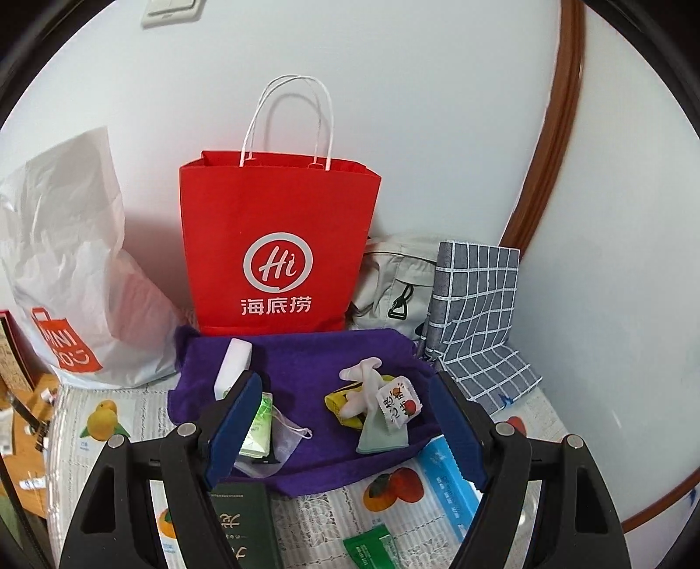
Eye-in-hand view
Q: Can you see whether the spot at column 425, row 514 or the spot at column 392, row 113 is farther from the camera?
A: Farther: the spot at column 392, row 113
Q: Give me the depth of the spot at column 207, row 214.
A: Estimated at 24.6 cm.
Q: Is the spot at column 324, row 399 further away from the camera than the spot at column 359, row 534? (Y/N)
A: Y.
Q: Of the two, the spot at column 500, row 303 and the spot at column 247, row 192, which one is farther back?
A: It's the spot at column 500, row 303.
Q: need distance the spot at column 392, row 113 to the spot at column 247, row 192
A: Around 27.2 cm, point to point.
